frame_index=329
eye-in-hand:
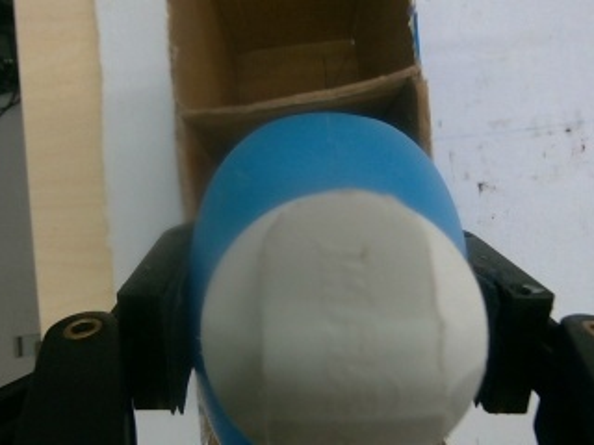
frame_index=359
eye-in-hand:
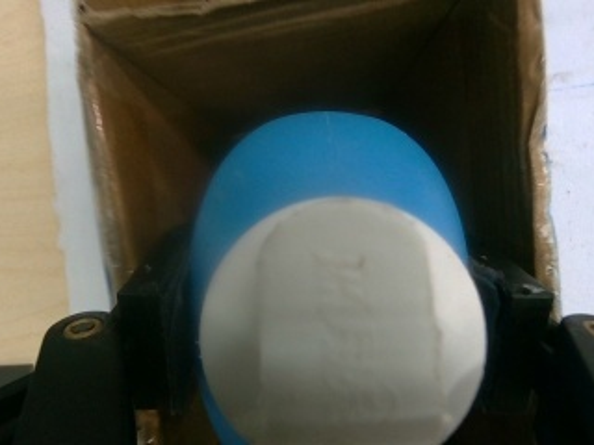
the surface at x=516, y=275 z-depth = 76 mm
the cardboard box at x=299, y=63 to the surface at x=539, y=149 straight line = 76 mm
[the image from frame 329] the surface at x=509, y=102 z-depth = 317 mm
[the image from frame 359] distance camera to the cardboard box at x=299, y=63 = 131 mm
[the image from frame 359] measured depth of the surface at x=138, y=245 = 82 mm
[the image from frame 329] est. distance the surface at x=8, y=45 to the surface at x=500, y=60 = 1198 mm
